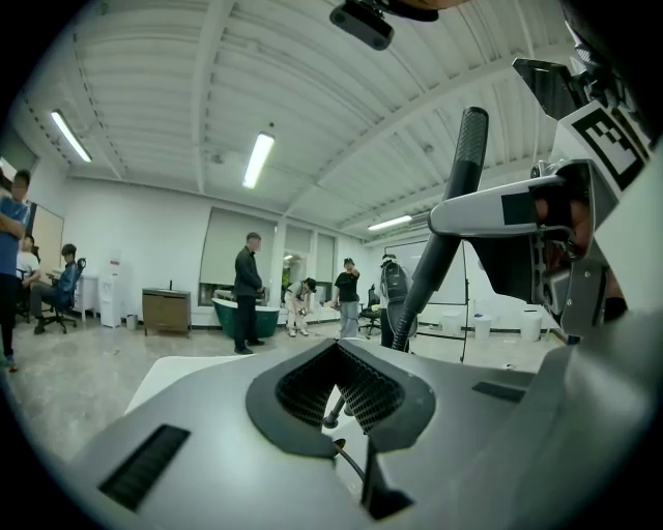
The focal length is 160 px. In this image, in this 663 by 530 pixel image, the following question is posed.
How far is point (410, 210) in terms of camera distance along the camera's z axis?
336.0cm

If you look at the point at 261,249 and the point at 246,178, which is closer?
the point at 246,178

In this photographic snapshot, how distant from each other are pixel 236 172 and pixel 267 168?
0.587m

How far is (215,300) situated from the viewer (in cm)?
223.9

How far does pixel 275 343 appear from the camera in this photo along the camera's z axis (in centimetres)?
235.4

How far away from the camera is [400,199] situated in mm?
2912

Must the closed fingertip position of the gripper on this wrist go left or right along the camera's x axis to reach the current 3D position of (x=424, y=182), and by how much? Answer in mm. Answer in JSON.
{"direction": "right", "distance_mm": 1569}

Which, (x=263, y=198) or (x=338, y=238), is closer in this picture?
(x=263, y=198)

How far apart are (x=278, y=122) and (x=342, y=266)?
12.359 feet

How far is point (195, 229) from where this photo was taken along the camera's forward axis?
8.067 ft

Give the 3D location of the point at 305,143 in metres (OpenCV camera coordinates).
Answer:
(-0.369, -1.557, 1.715)

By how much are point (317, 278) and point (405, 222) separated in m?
2.779

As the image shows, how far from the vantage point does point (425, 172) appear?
6.800 ft

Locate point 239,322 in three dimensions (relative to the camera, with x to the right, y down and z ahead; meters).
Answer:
(-1.265, 0.801, 1.851)

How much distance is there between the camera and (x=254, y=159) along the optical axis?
1.574 metres

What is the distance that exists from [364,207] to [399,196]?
2.671 ft

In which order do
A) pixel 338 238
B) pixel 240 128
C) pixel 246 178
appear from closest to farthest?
pixel 240 128
pixel 246 178
pixel 338 238

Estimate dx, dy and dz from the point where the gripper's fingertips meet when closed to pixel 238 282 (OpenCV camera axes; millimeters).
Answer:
(-1285, 201, 1800)

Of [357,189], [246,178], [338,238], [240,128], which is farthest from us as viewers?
[338,238]

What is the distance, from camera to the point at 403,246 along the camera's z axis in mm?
2248

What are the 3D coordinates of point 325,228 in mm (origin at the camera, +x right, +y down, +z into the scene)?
(-225, -1010, 4411)

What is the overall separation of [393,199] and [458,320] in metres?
2.906

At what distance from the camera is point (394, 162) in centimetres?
196.4

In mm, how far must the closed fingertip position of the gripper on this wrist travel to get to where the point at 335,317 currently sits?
4460

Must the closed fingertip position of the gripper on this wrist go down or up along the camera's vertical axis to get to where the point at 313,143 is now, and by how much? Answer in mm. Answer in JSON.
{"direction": "up", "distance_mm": 1606}

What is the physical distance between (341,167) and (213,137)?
1.783 meters
